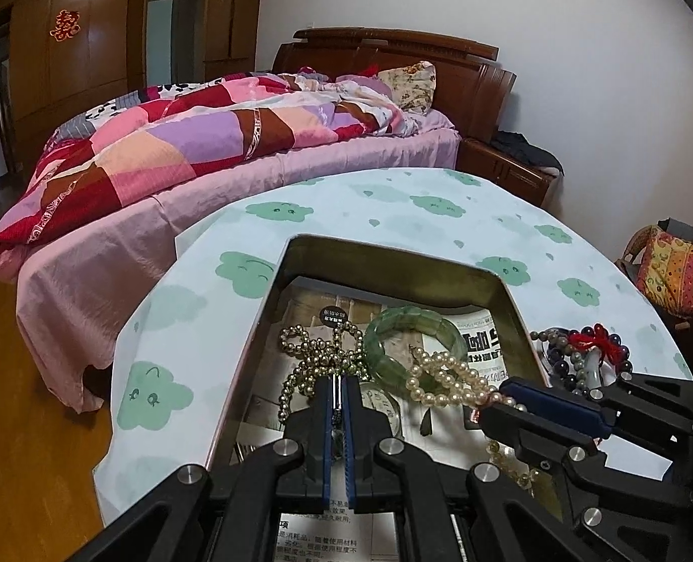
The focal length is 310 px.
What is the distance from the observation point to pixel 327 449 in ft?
0.246

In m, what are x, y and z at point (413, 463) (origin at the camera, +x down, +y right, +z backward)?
(0.046, 0.017, -0.067)

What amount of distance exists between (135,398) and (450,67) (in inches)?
77.45

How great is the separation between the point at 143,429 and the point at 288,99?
3.939 ft

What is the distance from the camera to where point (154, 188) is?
0.599 metres

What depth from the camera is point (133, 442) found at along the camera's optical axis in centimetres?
11.2

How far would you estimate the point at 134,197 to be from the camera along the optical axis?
56.5 centimetres

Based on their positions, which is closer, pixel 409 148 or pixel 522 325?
pixel 522 325

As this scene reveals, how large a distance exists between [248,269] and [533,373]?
19.9 centimetres

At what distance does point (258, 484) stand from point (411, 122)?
4.791ft

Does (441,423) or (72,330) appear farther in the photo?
(72,330)

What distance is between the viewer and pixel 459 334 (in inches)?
7.26

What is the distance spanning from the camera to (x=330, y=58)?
6.225ft

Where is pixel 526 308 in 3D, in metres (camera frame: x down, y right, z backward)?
(0.022, 0.161, -0.243)

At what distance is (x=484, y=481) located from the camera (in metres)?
0.058

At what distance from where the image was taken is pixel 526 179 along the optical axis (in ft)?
4.191

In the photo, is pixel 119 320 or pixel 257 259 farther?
pixel 119 320
